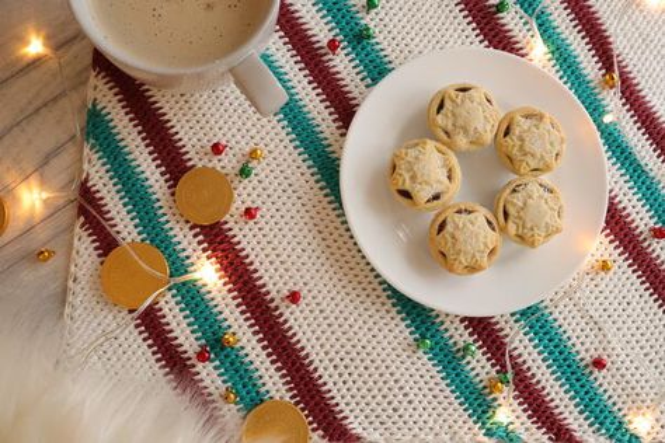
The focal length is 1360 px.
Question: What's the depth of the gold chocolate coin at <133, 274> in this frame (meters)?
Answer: Approximately 0.884 m

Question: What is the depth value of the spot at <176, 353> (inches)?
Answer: Approximately 35.0 in

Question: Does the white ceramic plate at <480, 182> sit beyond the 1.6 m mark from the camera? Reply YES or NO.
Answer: NO

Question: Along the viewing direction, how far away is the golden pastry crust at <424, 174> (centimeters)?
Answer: Approximately 85.6 cm

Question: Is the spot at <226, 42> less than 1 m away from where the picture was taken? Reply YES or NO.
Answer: YES

